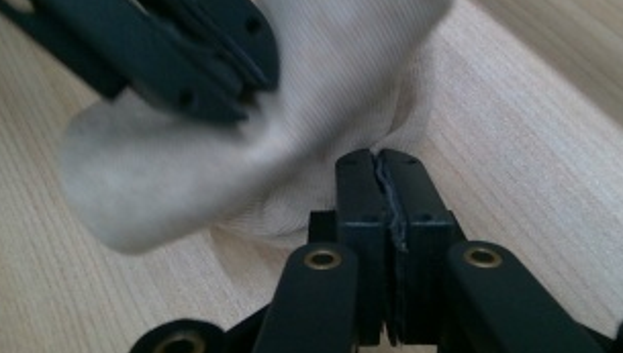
Question: When you look at this picture and think about how far things are from the camera, which would you say is nearer, the surface at [276, 74] or the surface at [474, 215]? Reply in plain English.
Answer: The surface at [276, 74], I think.

Question: The surface at [268, 149] is how far from the camera, in centimetres? Reply in plain English.
Answer: 8.5 cm.

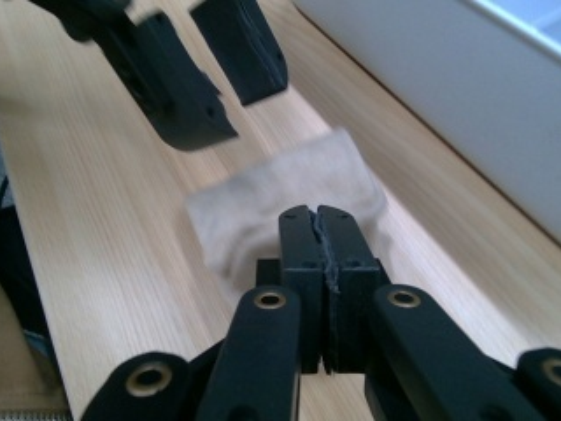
Question: When you look at this picture and think about how far things are from the camera, which would you say is nearer, the surface at [48, 188] or the surface at [333, 228]? Reply in plain English.
Answer: The surface at [333, 228], I think.

Question: The surface at [486, 137] is how far from the camera, in centimetres? Reply in plain English.
Answer: 18.0 cm.

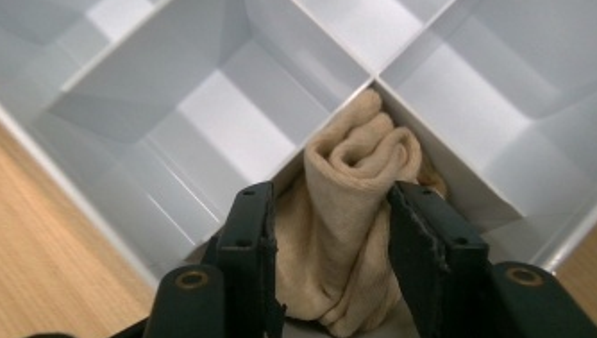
Question: When you look at this picture and think about how far things are from the camera, which would you say is nearer, the surface at [227, 265] or the surface at [56, 120]? Reply in plain English.
Answer: The surface at [227, 265], I think.

Question: The surface at [422, 108] is how far from the camera, in centimetres? Reply in plain English.
Answer: 17.1 cm.

